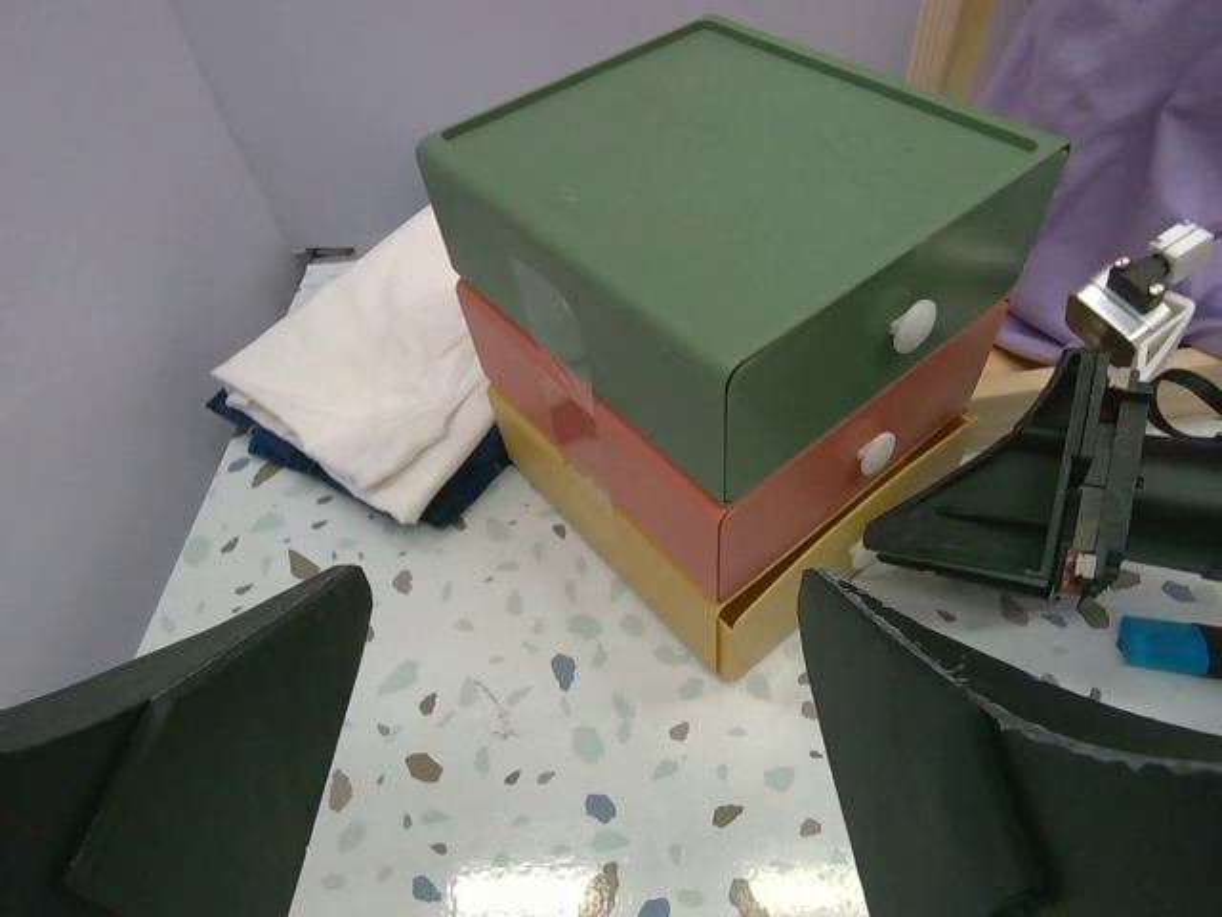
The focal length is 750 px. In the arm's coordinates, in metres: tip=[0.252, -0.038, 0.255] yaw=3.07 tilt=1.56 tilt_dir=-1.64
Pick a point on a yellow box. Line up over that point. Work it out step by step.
Yellow box: pixel (732, 635)
Going straight down, the gripper lands at: (658, 878)
Error right in the picture ≈ 0.041 m
Error up in the picture ≈ 0.088 m
Picture right, in the arm's axes = (cos(yaw), sin(yaw)) = (cos(3.07), sin(3.07)) = (-0.997, 0.072)
Picture up, in the arm's axes = (-sin(yaw), cos(yaw)) = (-0.072, -0.997)
Move = error right * picture right + error up * picture up = 0.041 * (-0.997, 0.072) + 0.088 * (-0.072, -0.997) = (-0.047, -0.085) m
New position = tip + move = (0.252, -0.038) + (-0.047, -0.085) = (0.205, -0.123) m
Distance to move = sqrt((-0.047)^2 + (-0.085)^2) = 0.097 m
Lined up before the move (within 0.02 m)? 0.097 >= 0.02, so no
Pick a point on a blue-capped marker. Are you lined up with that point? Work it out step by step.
Blue-capped marker: pixel (1180, 648)
Going straight down, the gripper lands at: (658, 878)
Error right in the picture ≈ 0.262 m
Error up in the picture ≈ 0.091 m
Picture right, in the arm's axes = (cos(yaw), sin(yaw)) = (cos(3.07), sin(3.07)) = (-0.997, 0.072)
Picture up, in the arm's axes = (-sin(yaw), cos(yaw)) = (-0.072, -0.997)
Move = error right * picture right + error up * picture up = 0.262 * (-0.997, 0.072) + 0.091 * (-0.072, -0.997) = (-0.268, -0.072) m
New position = tip + move = (0.252, -0.038) + (-0.268, -0.072) = (-0.016, -0.110) m
Distance to move = sqrt((-0.268)^2 + (-0.072)^2) = 0.278 m
Lined up (within 0.02 m)? 0.278 >= 0.02, so no
